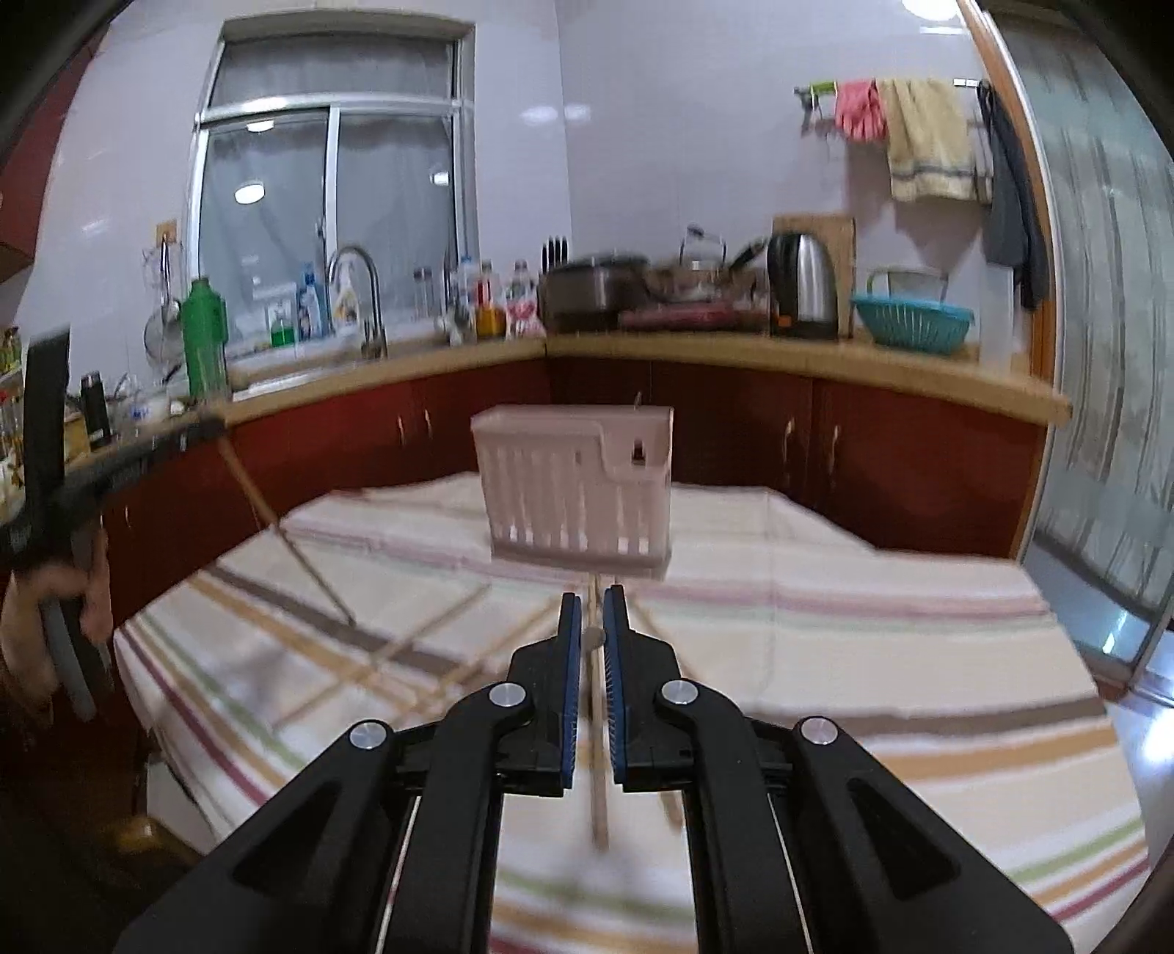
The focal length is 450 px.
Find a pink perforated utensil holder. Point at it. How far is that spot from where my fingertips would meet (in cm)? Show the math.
Where the fingertips would meet: at (593, 619), depth ≈ 12.9 cm
Pink perforated utensil holder: at (572, 481), depth ≈ 39.9 cm
Forward = object depth − fingertip depth = 39.9 − 12.9 = 27.0 cm
Right of the fingertips ≈ -1.6 cm
Down from the fingertips ≈ -4.8 cm
Straight-line distance = √(forward² + right² + down²) = √(27.0² + (-1.6)² + (-4.8)²) = 27.5 cm
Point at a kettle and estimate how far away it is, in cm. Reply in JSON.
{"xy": [800, 273], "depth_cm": 71.2}
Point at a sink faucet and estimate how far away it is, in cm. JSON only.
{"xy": [373, 326], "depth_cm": 121.4}
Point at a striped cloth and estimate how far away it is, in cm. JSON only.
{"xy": [939, 660], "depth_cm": 25.8}
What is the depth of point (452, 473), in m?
1.05
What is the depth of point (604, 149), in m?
1.41
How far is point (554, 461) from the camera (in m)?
0.40
